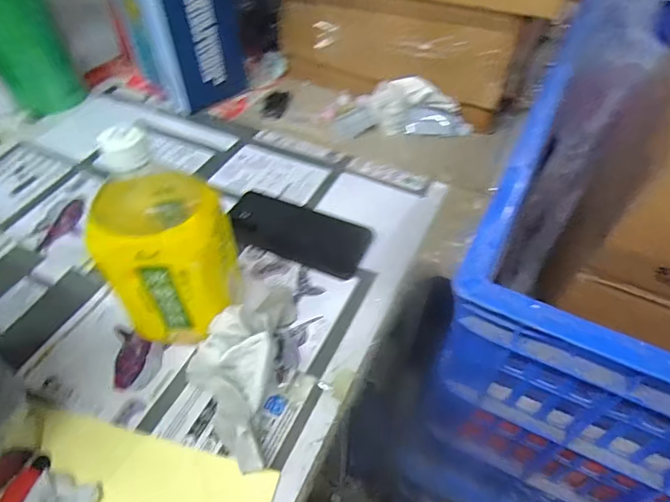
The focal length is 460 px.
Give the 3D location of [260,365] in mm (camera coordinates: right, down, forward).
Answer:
(-60, 92, 366)

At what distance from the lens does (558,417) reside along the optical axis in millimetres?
439

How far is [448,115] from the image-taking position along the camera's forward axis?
64.2cm

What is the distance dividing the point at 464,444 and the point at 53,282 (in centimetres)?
50.5

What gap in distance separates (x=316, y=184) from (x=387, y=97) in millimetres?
168

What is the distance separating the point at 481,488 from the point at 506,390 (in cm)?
25.7

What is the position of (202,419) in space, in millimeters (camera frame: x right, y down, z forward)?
(-110, 140, 378)

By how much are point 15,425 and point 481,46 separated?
1.988ft

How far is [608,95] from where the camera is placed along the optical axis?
2.278 ft

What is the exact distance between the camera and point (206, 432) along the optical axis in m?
0.371

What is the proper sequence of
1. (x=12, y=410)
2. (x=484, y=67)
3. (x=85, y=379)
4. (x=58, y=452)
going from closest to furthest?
(x=12, y=410) < (x=58, y=452) < (x=85, y=379) < (x=484, y=67)

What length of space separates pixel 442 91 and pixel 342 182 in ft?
0.666

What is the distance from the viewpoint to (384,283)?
46.9 cm

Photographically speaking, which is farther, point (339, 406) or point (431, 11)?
point (431, 11)

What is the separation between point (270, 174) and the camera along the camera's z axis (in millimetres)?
586

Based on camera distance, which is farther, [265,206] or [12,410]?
[265,206]

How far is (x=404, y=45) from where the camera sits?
0.642 meters

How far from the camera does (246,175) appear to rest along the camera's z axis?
581mm

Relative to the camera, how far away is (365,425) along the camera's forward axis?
1.042m

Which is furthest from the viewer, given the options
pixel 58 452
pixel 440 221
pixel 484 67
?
pixel 484 67

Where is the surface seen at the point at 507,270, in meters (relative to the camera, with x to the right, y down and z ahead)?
(0.302, 0.035, 0.821)

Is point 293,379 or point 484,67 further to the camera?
point 484,67
